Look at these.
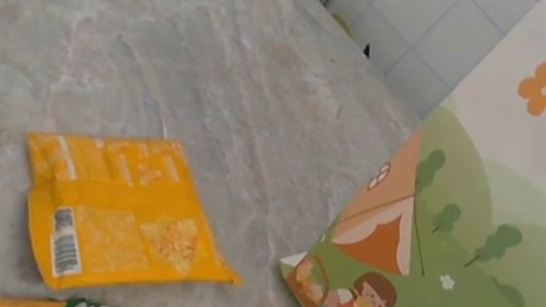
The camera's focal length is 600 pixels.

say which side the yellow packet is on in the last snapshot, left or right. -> Left.
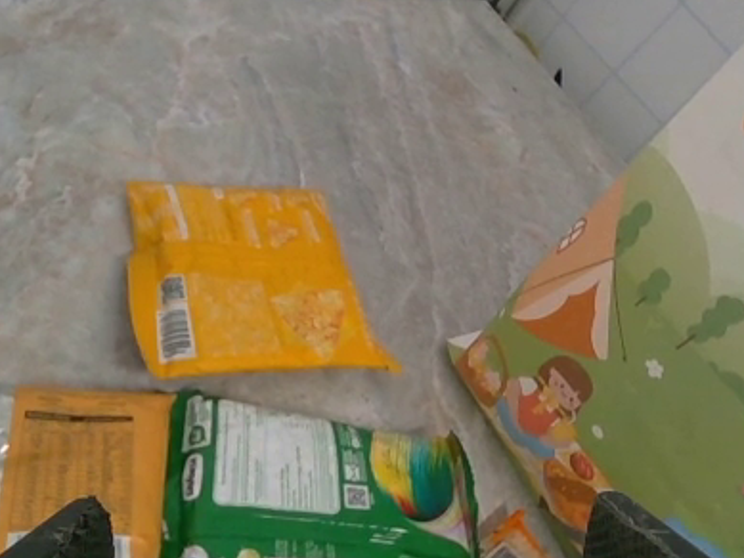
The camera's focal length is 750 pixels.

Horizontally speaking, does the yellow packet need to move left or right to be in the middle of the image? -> Right.
